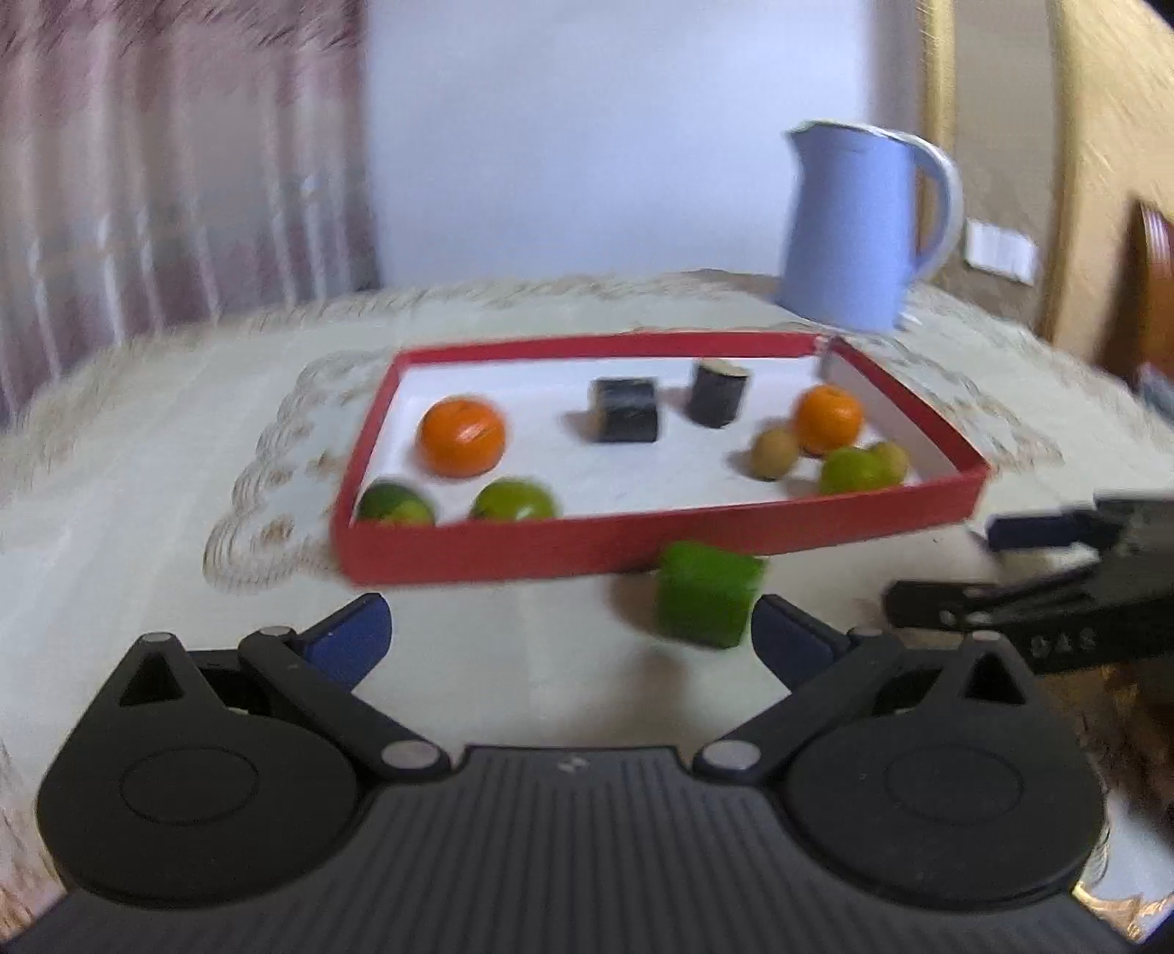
Q1. To decrease the gap between the light blue kettle and the orange located at (x=462, y=432) by moving only the light blue kettle, do I sweep it right or left in the image?
A1. Left.

Q2. If the camera focused exactly on the green fruit located at (x=507, y=498), would the light blue kettle be blurred because it lies behind the focus or in front of the focus?
A2. Behind the focus.

Q3. Suppose the light blue kettle gets nudged to the right in the picture; would it end up more centred?
A3. No.

Q4. If both were identical tools, which would look smaller to this wrist camera, the light blue kettle or the orange located at (x=462, y=432)?
A4. The light blue kettle.

Q5. If you convert top-origin pixel y to y-up coordinates using y' = height - y, which has the larger y', the light blue kettle or the orange located at (x=462, y=432)?
A5. The light blue kettle.

